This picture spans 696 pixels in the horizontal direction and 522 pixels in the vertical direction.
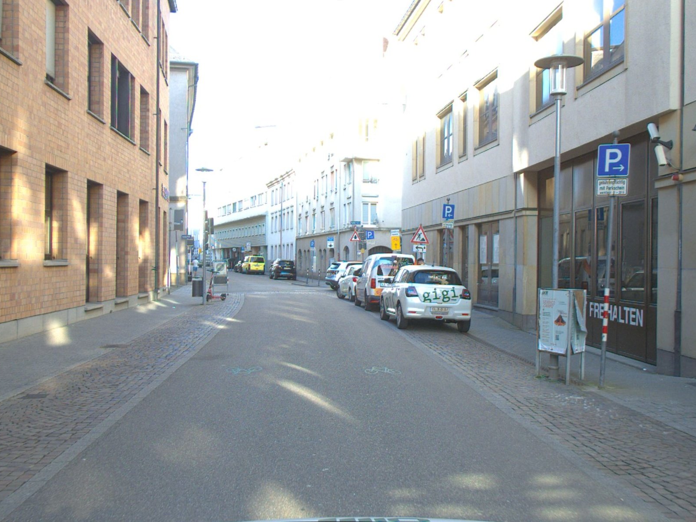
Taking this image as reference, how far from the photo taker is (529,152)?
18346 mm

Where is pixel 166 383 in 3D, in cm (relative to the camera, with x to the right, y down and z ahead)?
(-233, 150, 900)

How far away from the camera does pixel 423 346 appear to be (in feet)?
43.1

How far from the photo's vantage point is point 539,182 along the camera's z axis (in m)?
19.1

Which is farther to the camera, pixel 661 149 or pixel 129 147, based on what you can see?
pixel 129 147

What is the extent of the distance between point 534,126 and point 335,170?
34270mm

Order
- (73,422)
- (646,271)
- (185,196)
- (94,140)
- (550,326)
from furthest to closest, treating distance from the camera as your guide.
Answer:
(185,196), (94,140), (646,271), (550,326), (73,422)

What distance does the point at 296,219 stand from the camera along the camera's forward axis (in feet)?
222

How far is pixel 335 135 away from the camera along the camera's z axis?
2024 inches

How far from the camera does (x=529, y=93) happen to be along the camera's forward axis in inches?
735

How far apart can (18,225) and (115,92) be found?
8.43 meters

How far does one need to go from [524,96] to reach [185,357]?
38.6 feet

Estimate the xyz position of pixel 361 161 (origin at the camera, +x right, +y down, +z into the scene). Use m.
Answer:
(0.88, -6.27, 46.19)

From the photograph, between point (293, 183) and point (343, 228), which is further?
point (293, 183)

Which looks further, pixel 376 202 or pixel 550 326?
pixel 376 202

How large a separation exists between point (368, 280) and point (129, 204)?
319 inches

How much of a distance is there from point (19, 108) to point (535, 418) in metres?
11.3

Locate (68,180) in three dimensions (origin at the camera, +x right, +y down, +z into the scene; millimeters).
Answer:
(-6640, -1825, 16580)

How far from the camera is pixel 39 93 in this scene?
1457 centimetres

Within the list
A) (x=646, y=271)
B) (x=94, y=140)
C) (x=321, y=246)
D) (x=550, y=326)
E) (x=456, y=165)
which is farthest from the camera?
(x=321, y=246)

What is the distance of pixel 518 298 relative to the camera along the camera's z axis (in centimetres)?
1958

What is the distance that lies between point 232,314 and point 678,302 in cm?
1251

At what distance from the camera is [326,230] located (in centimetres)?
5429
